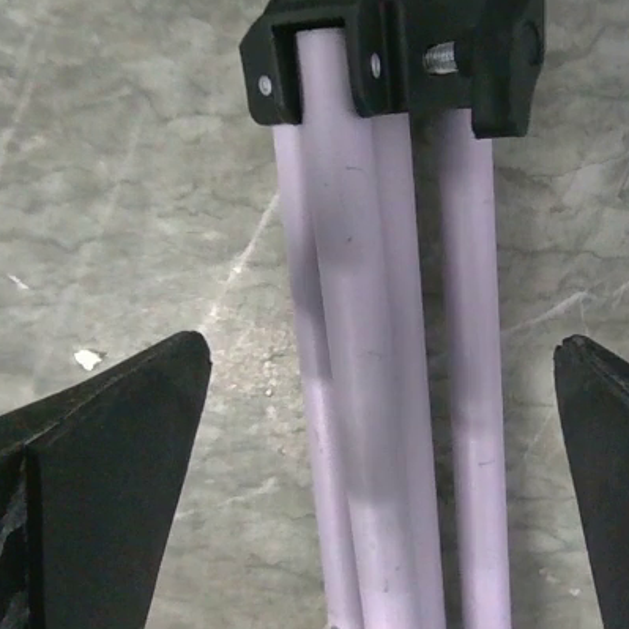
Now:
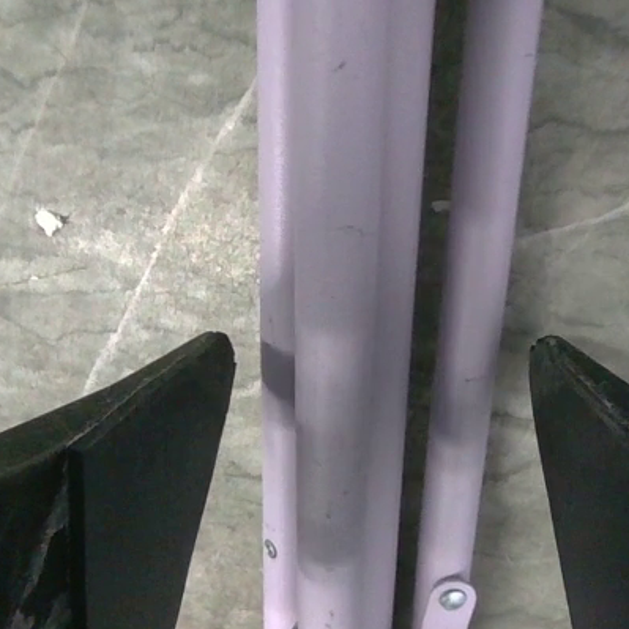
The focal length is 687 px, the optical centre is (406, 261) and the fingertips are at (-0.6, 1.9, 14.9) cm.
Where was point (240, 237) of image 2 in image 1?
[250, 358]
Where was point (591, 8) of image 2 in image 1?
[510, 162]
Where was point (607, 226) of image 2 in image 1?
[544, 324]
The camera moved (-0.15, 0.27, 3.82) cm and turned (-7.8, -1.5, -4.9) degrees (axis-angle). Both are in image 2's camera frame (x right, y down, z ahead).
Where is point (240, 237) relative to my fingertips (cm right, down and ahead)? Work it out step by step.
Match in image 1: (250, 358)
Lens distortion: small
With the camera's turn undone = (250, 358) rotated by (7.8, 1.5, 4.9) degrees = (266, 251)
Parallax in x = 266 − 240 = 26 px
Pixels from centre = 266 − 406 = -140 px
Depth = (focal length × move right − pixels from centre × move ahead) / parallax = (687 × (-0.15) − (-140) × 3.82) / 26 = (-103.05 − (-534.8)) / 26 = 431.75 / 26 = 16.6 cm
Right of the camera = (x − centre x) × depth / focal length = (240 − 406) × 16.6 / 687 = -4.0 cm
Down from the camera = (y − centre y) × depth / focal length = (237 − 261) × 16.6 / 687 = -0.6 cm
From the fingertips = (right, down, depth) − fingertips = (-4.0, -0.6, 16.6) − (-0.6, 1.9, 14.9) = (-3.4, -2.5, 1.7) cm
Between the fingers? no
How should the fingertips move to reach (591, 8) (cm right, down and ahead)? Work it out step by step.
Match in image 1: (510, 162)
Lens distortion: small
With the camera's turn undone = (510, 162) rotated by (7.8, 1.5, 4.9) degrees = (544, 74)
Parallax in y = 74 − 8 = 66 px
Pixels from centre = 74 − 261 = -187 px
Depth = (focal length × move down − pixels from centre × move ahead) / parallax = (687 × 0.27 − (-187) × 3.82) / 66 = (185.49 − (-714.34)) / 66 = 899.83 / 66 = 13.6 cm
Right of the camera = (x − centre x) × depth / focal length = (591 − 406) × 13.6 / 687 = 3.7 cm
Down from the camera = (y − centre y) × depth / focal length = (8 − 261) × 13.6 / 687 = -5.0 cm
From the fingertips = (right, down, depth) − fingertips = (3.7, -5.0, 13.6) − (-0.6, 1.9, 14.9) = (4.3, -6.9, -1.3) cm
Between the fingers? no
